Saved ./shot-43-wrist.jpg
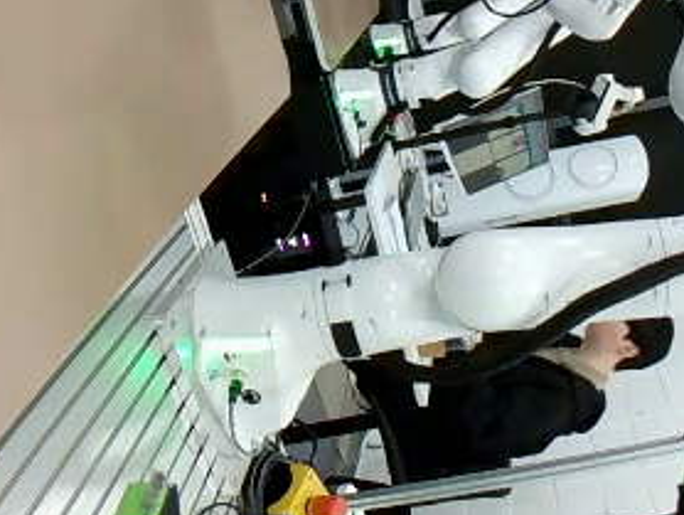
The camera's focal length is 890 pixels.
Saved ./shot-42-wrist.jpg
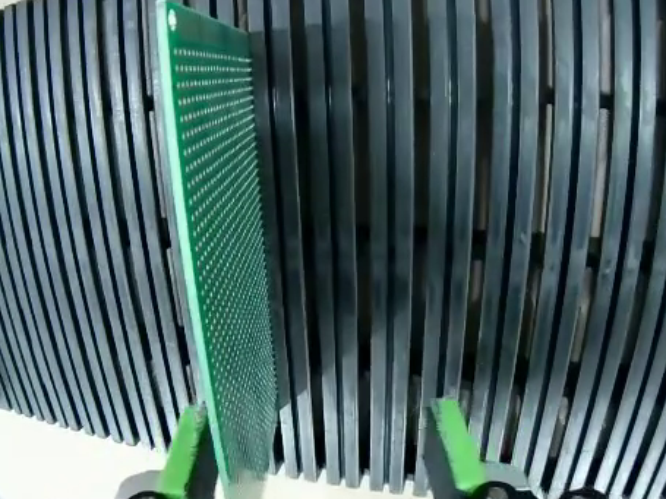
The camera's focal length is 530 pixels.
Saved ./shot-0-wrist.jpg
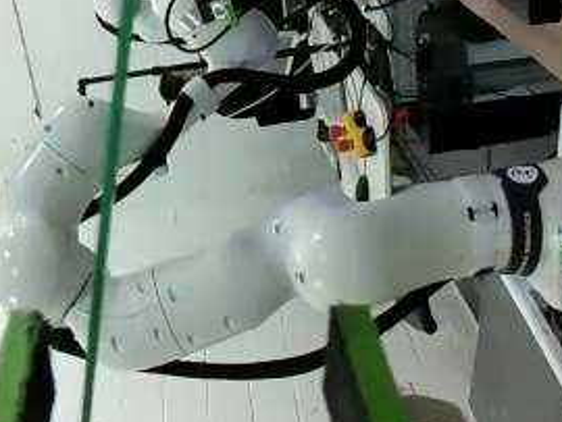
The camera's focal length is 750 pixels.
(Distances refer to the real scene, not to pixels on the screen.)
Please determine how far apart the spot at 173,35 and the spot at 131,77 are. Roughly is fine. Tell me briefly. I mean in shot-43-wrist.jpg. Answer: Around 112 mm, point to point.
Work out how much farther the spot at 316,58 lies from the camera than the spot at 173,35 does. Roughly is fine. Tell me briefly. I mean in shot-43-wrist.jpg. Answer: Estimated 1177 mm.
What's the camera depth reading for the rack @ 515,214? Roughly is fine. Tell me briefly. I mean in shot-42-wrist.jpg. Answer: Looks like 136 mm.
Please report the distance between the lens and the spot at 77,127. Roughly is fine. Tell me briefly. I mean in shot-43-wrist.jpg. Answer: It's 548 mm away.
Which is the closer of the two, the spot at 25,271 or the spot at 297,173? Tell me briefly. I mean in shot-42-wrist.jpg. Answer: It looks like the spot at 297,173 is nearer.
